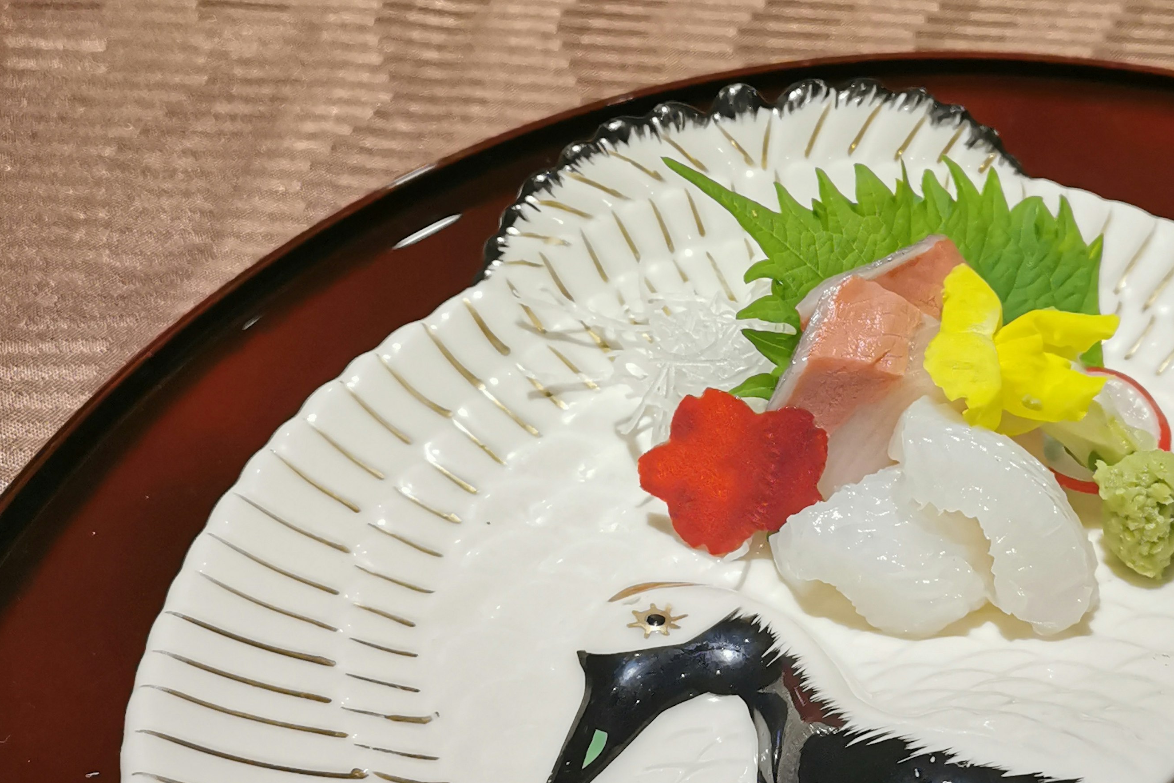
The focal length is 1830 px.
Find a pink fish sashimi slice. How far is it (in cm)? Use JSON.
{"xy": [878, 420], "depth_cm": 31.5}
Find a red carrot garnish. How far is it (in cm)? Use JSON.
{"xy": [735, 469], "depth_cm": 30.5}
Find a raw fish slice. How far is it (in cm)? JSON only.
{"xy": [1002, 512], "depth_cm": 29.1}
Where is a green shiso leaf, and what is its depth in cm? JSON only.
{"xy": [895, 224], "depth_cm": 33.8}
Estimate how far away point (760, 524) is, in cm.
30.7
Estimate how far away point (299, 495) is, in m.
0.292
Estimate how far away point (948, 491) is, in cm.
29.5
